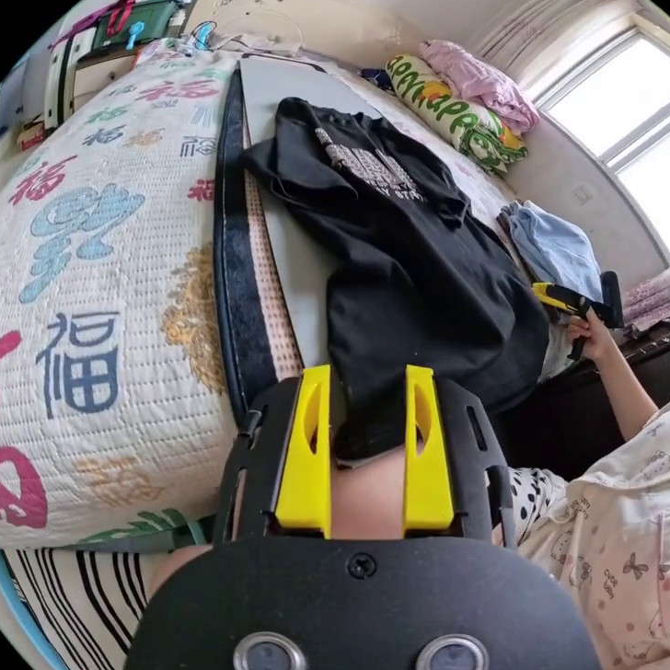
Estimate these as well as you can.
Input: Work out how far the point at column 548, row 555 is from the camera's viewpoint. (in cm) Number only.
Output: 21.8
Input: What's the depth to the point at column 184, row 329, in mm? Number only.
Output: 249
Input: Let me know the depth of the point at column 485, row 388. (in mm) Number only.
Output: 376
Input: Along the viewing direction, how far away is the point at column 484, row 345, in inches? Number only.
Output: 13.1
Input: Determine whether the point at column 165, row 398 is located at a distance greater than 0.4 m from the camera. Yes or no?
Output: no
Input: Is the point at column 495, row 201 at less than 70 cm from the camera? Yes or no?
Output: no
